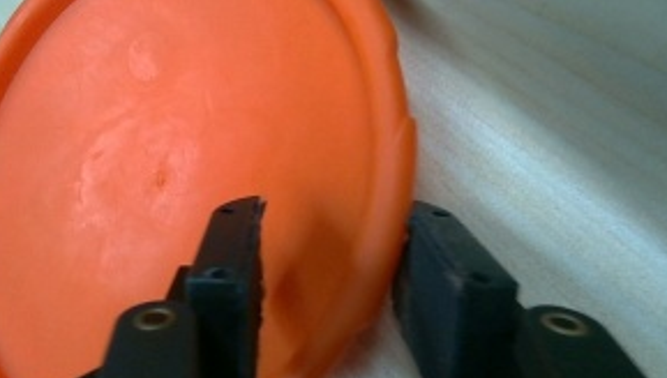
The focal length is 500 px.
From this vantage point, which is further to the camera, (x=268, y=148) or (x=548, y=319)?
(x=268, y=148)

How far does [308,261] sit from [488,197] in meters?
0.04

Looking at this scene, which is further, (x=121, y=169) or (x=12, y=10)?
(x=12, y=10)

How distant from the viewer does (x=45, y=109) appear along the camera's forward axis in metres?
0.15

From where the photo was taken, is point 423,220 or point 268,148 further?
point 268,148

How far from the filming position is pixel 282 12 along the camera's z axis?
0.362 feet

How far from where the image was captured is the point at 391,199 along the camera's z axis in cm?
8.3

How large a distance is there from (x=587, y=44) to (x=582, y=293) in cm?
5.2

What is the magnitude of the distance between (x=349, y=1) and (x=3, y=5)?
0.18 meters

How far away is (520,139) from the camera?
112 mm

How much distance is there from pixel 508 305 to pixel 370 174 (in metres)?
0.03

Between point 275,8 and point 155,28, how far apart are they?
0.04 meters

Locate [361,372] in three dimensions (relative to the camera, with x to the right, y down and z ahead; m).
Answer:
(0.006, 0.041, 0.112)

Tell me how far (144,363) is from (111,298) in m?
0.07

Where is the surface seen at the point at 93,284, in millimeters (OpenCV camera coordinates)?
(-61, 24, 122)

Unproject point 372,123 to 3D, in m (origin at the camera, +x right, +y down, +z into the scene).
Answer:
(0.006, -0.011, 0.085)

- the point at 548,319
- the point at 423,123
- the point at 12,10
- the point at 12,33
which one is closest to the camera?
the point at 548,319

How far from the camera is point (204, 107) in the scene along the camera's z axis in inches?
4.85

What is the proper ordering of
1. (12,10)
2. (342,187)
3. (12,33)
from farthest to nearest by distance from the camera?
(12,10), (12,33), (342,187)

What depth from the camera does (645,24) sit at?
109 millimetres

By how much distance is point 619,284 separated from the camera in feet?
0.33

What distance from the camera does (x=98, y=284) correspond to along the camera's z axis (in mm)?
121

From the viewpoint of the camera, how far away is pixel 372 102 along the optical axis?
8.6 cm
